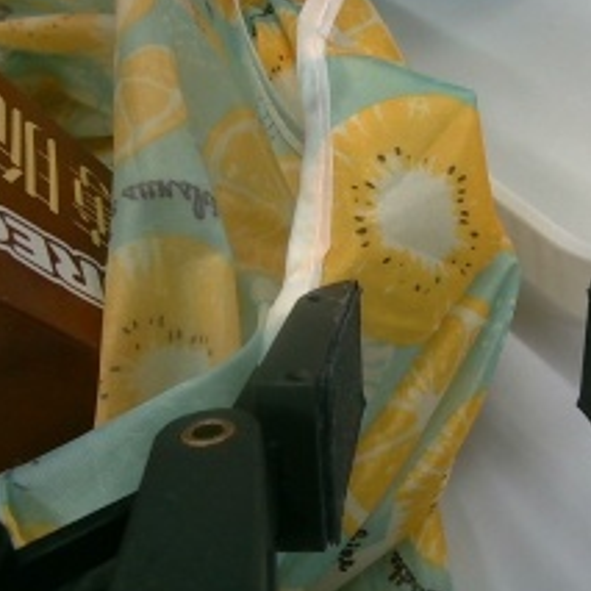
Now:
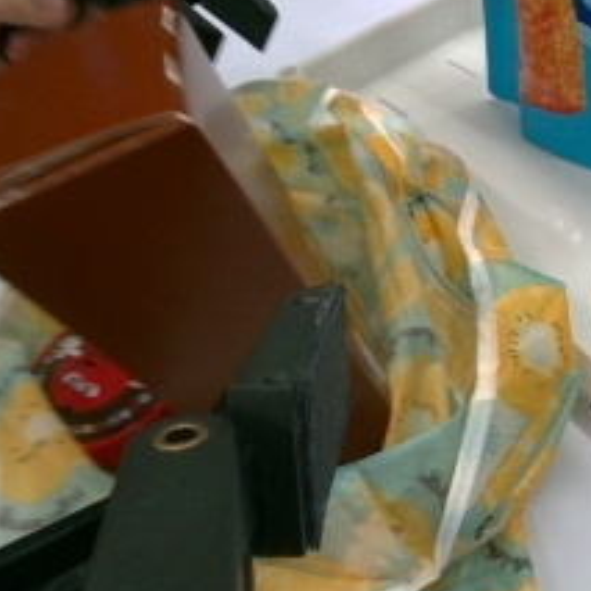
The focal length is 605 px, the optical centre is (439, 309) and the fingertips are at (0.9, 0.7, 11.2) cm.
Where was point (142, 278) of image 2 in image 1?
out of view
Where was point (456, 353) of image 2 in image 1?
[256, 218]
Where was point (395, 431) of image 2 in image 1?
[110, 394]
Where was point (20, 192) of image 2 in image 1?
out of view
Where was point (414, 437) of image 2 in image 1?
[157, 396]
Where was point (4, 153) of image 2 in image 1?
out of view
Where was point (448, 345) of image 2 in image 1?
[239, 210]
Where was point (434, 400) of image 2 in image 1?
[209, 327]
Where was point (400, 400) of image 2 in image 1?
[122, 329]
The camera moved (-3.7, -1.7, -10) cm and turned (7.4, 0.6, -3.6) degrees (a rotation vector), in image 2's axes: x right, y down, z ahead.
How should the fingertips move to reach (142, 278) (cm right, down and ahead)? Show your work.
In image 1: out of view, so can't triangulate
Depth by eye ≈ 12.1 cm
Right of the camera = (x − centre x) × depth ÷ focal length = (142 − 439) × 12.1 ÷ 605 = -5.9 cm
Down from the camera = (y − centre y) × depth ÷ focal length = (278 − 309) × 12.1 ÷ 605 = -0.6 cm
From the fingertips = (right, down, depth) − fingertips = (-5.9, -0.6, 12.1) − (0.9, 0.7, 11.2) = (-6.8, -1.3, 0.9) cm
Is that point where the fingertips would close? no
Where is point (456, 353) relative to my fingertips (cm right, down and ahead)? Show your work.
In image 1: (256, 218)
Lens distortion: small
With the camera's turn undone = (256, 218) rotated by (-7.4, -0.6, 3.6) degrees = (255, 285)
Parallax in x = 255 − 456 = -201 px
Pixels from centre = 255 − 439 = -184 px
Depth = (focal length × move right − pixels from centre × move ahead) ÷ parallax = (605 × (-3.7) − (-184) × (-10)) ÷ (-201) = (-2238.5 − 1840) ÷ (-201) = -4078.5 ÷ (-201) = 20.3 cm
Right of the camera = (x − centre x) × depth ÷ focal length = (456 − 439) × 20.3 ÷ 605 = 0.6 cm
Down from the camera = (y − centre y) × depth ÷ focal length = (353 − 309) × 20.3 ÷ 605 = 1.5 cm
From the fingertips = (right, down, depth) − fingertips = (0.6, 1.5, 20.3) − (0.9, 0.7, 11.2) = (-0.3, 0.8, 9.1) cm
Is that point where the fingertips would close? no
